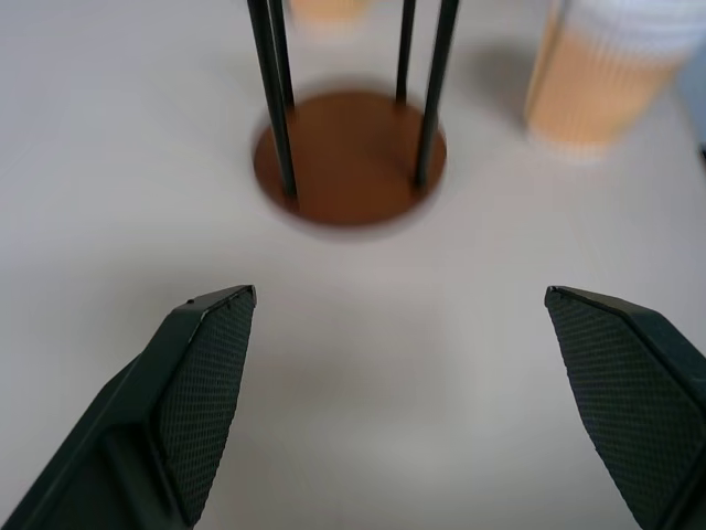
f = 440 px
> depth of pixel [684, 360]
I'd say 6.5 cm.
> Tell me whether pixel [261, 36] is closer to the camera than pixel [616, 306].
no
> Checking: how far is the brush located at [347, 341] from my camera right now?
No brush in view, so I can't say.
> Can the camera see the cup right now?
yes
